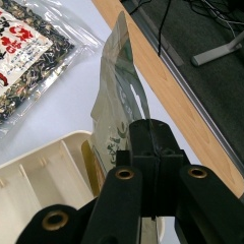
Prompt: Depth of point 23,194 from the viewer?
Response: Estimated at 25.9 centimeters.

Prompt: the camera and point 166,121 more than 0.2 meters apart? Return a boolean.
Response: true

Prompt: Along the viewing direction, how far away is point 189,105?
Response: Close to 41.9 centimeters.

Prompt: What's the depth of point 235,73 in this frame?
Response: Depth: 150.7 centimeters.

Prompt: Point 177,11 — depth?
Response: About 153.9 centimeters.

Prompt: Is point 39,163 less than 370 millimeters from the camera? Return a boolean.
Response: true

